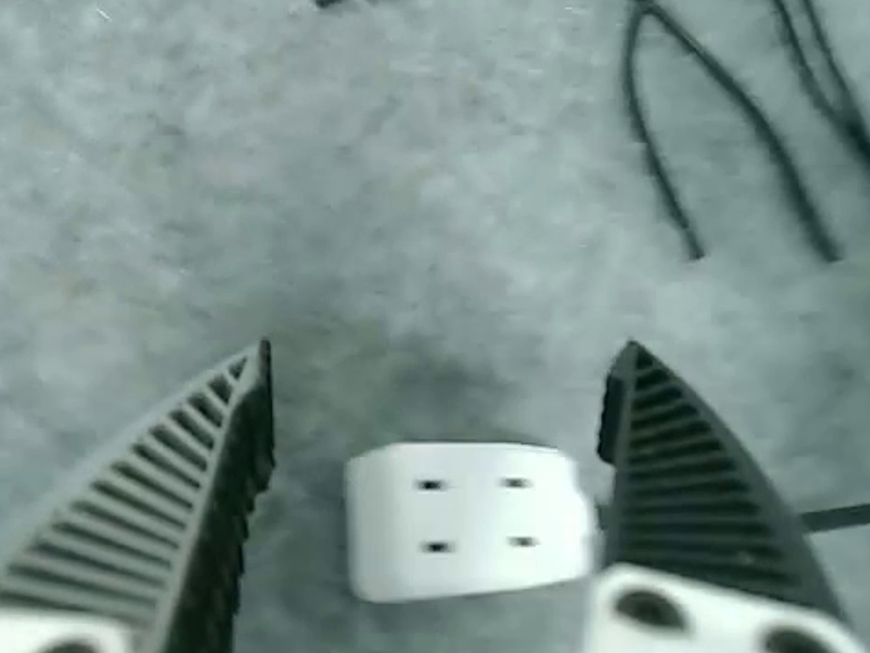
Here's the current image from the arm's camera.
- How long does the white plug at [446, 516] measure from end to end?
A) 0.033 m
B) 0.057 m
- B)
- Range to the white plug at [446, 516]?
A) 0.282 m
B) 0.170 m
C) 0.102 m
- B)
